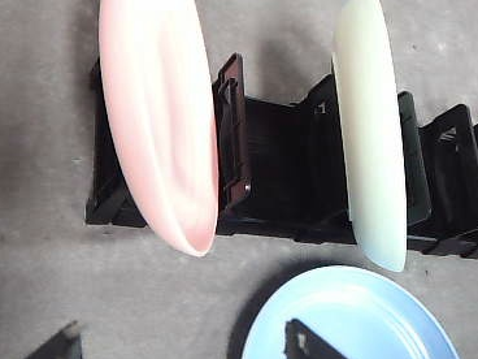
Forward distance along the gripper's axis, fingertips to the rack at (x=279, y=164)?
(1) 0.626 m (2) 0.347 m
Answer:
(2)
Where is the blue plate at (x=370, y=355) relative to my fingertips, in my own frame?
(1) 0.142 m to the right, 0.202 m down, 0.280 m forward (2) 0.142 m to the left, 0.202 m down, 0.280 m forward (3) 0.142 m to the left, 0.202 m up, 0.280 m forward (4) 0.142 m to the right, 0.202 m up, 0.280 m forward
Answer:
(1)
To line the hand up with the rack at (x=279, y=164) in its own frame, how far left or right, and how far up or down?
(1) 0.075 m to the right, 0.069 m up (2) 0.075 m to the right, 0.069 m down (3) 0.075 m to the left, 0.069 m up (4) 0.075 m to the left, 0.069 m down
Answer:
(2)
